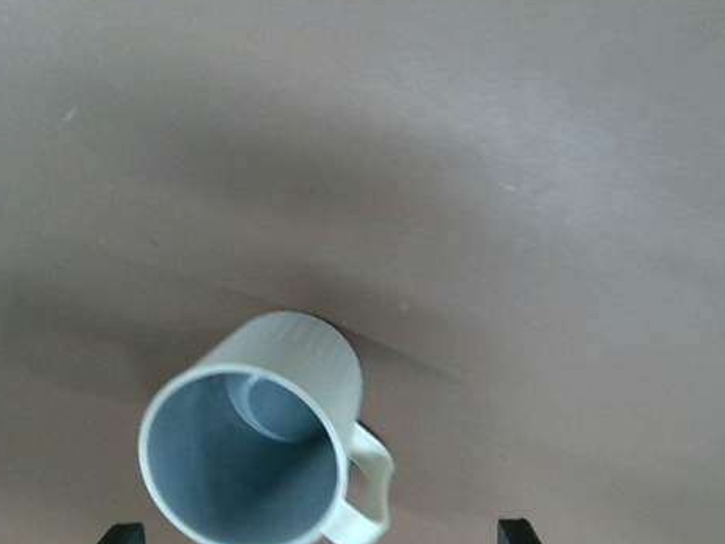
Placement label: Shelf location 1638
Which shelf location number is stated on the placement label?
The stated shelf location is 1638.
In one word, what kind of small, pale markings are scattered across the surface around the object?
Specks
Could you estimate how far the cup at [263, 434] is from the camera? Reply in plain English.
The distance from the camera to the cup at [263, 434] comes out to 12.7 inches.
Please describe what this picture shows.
The picture shows a pale mug with its open end facing the camera, resting on a brownish surface, with dark gripper tips visible at the bottom edge.
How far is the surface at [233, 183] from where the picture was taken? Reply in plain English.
The estimated depth of the surface at [233, 183] from the camera is 11.9 inches.
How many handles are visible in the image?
One handle
